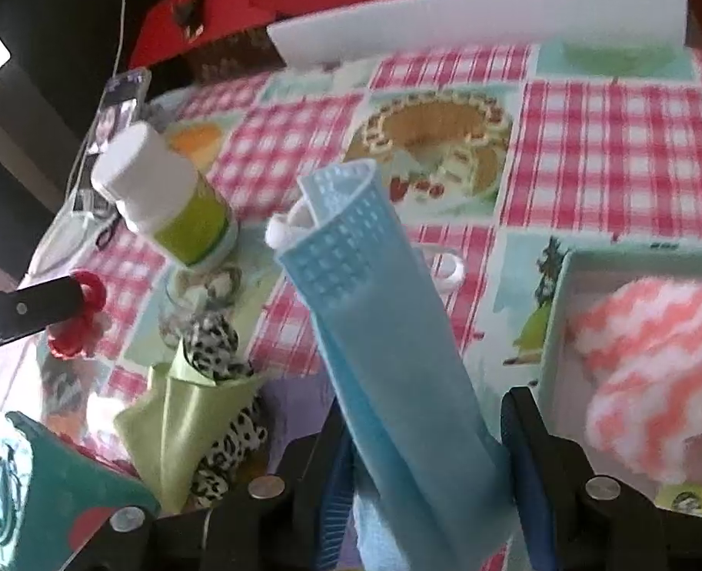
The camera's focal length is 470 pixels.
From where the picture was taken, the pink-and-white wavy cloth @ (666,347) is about 5.1 in away.
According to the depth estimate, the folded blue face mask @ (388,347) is 3.0 in from the camera.
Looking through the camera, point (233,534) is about 2.6 in away.
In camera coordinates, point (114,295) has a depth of 13.5 in.
